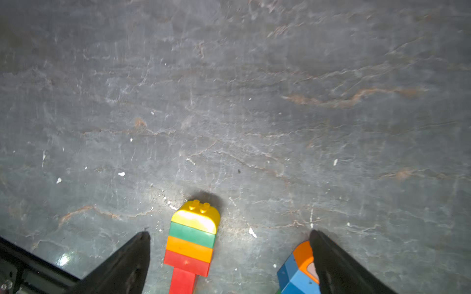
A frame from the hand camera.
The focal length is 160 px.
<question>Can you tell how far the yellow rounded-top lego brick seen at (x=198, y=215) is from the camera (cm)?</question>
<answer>22.0 cm</answer>
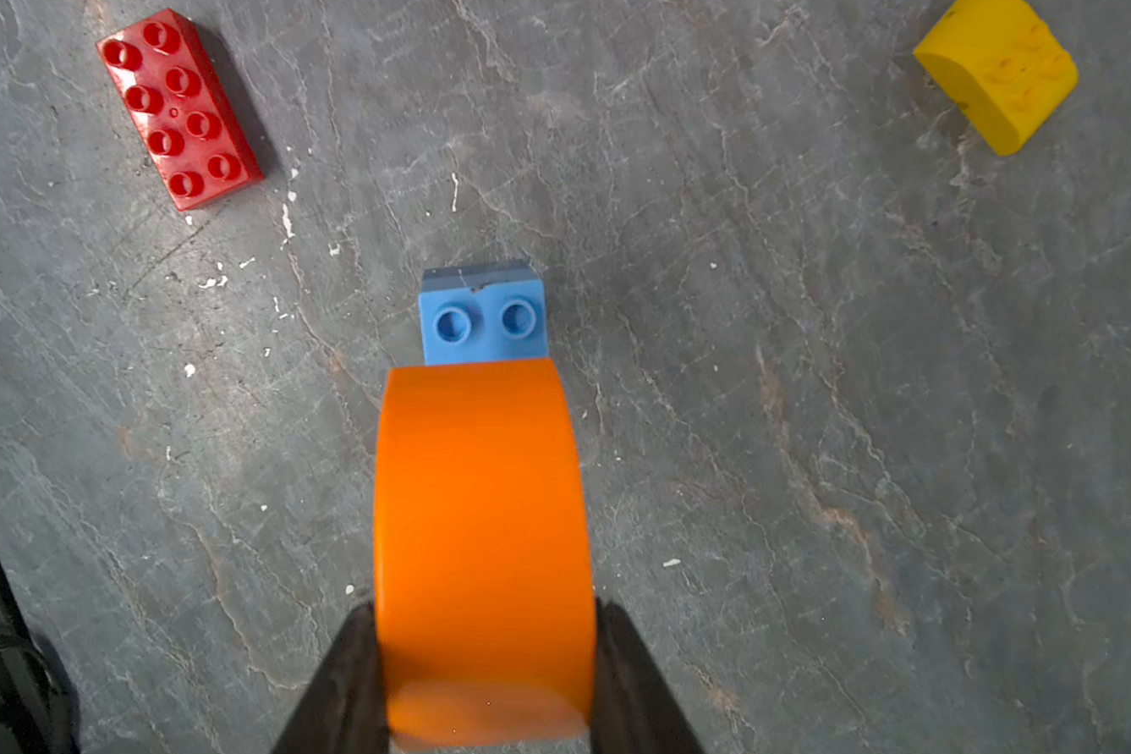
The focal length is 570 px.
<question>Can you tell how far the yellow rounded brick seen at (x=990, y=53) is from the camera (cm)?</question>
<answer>23.2 cm</answer>
